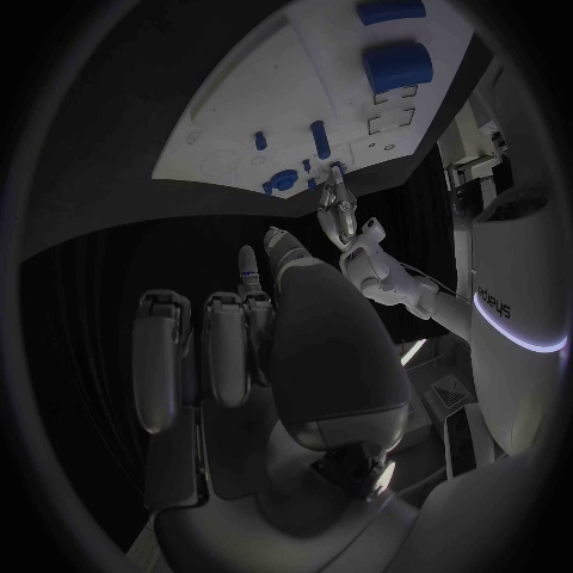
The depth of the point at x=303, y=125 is 15.7 cm.
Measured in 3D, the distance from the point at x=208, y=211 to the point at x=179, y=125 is 28.1 cm.
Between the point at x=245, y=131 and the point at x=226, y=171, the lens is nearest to the point at x=245, y=131.
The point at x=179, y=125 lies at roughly 11.2 cm from the camera.
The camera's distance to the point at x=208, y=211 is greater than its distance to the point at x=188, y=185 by 14.6 cm.
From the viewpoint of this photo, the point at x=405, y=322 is 115.0 cm away.
